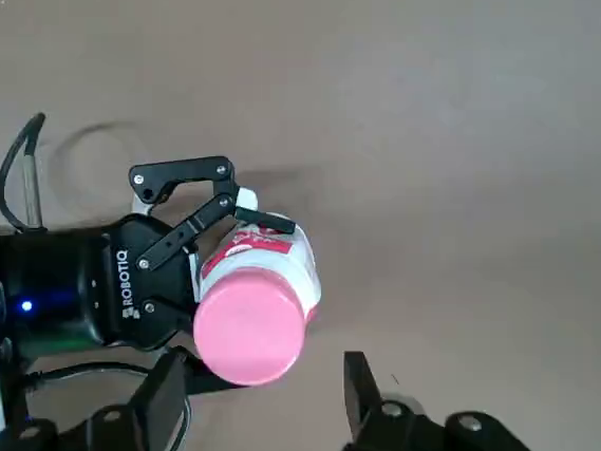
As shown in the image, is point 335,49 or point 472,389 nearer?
point 335,49

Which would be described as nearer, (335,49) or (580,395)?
(335,49)

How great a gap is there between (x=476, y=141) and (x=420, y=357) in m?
0.191

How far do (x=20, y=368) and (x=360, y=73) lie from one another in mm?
310

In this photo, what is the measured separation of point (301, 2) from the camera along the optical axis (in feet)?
1.083

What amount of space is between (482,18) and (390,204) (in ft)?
0.564

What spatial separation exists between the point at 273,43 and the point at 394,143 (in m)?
0.129

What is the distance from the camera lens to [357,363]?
0.435 ft

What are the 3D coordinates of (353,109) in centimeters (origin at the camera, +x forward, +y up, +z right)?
(33.9, 9.6, 4.4)

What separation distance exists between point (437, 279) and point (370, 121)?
0.477ft

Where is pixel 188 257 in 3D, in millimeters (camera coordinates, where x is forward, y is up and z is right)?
(245, -19, -68)

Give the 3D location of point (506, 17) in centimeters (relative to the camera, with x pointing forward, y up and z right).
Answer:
(34.1, 17.3, 17.1)

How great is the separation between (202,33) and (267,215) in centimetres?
18.0

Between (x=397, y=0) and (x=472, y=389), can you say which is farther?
(x=472, y=389)

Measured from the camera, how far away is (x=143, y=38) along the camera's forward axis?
1.065 feet

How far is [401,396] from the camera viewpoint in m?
0.358

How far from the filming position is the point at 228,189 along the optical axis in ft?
0.821

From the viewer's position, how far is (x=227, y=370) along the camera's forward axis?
5.58 inches

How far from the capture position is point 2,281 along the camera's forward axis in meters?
0.212

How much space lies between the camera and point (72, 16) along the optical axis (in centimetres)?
32.0

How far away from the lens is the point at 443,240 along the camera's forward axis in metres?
0.351
